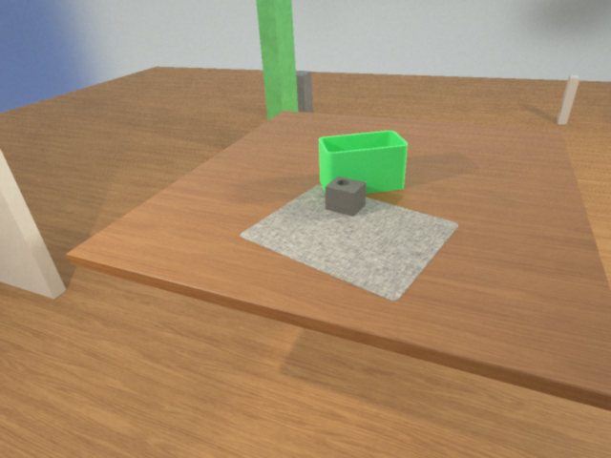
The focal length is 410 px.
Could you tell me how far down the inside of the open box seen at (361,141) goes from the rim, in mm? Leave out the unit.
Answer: 101
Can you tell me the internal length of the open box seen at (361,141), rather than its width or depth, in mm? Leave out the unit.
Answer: 176
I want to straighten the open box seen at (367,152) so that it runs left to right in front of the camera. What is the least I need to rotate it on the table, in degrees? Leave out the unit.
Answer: 9
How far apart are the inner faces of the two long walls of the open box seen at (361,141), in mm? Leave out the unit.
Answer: 95
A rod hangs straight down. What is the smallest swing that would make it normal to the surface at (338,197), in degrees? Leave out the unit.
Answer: 90
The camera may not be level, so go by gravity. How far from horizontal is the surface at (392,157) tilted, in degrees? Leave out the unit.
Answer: 90
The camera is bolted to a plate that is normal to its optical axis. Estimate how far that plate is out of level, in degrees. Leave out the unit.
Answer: 58
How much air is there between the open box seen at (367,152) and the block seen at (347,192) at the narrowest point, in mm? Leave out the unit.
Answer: 8
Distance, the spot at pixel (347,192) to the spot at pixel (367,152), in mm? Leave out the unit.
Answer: 118
